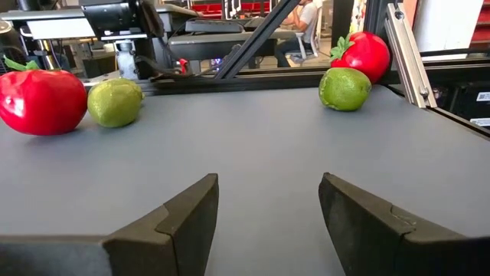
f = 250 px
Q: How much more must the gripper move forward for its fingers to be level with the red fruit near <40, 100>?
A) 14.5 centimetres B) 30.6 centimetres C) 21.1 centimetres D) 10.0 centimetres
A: A
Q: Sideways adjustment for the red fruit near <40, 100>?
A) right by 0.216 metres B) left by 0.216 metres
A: B
